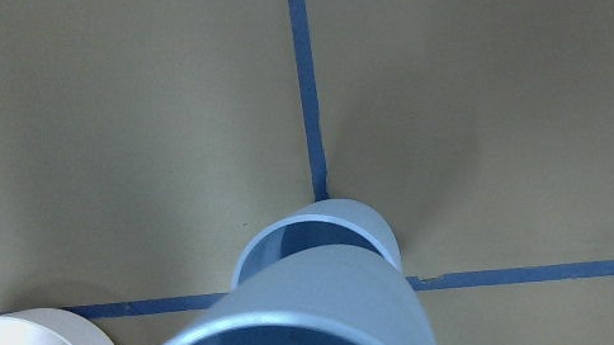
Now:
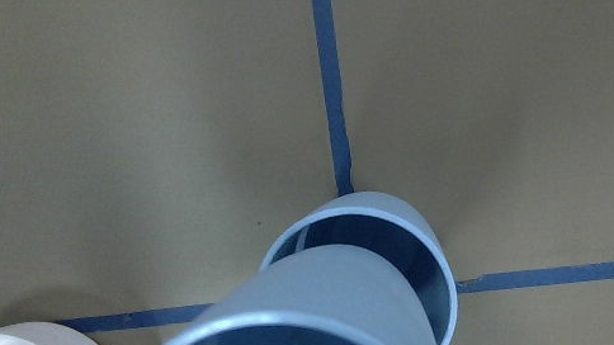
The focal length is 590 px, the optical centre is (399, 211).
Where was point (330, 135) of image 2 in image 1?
[309, 146]
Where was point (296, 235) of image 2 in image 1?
[270, 236]
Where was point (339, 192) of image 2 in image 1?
[315, 197]
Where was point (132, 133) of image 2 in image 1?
[134, 142]
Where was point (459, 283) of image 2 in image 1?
[423, 281]
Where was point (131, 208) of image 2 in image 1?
[132, 209]
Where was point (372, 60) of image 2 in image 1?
[346, 81]
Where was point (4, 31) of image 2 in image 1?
[22, 49]
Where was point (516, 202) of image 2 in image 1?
[474, 209]
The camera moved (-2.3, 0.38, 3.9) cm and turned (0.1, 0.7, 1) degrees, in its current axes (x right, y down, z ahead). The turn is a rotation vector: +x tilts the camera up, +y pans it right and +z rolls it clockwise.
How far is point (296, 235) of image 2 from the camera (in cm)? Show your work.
Same point in image 1: (270, 236)
Lens distortion: small
Without the rotation = (270, 236) rotated by (-0.1, -0.7, -1) degrees = (263, 239)
Disparity in x = 263 - 296 = -33 px
Pixels from centre = 263 - 399 = -136 px
Depth = (focal length * move right - pixels from centre * move ahead) / disparity = (590 * (-2.3) - (-136) * 3.9) / (-33) = (-1357 - (-530.4)) / (-33) = -826.6 / (-33) = 25.0 cm
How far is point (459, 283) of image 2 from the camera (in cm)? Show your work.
Same point in image 1: (423, 281)
Lens distortion: small
Without the rotation = (423, 281) rotated by (-0.1, -0.7, -1) degrees = (417, 282)
Disparity in x = 417 - 459 = -42 px
Pixels from centre = 417 - 399 = 18 px
Depth = (focal length * move right - pixels from centre * move ahead) / disparity = (590 * (-2.3) - 18 * 3.9) / (-42) = (-1357 - 70.2) / (-42) = -1427.2 / (-42) = 34.0 cm
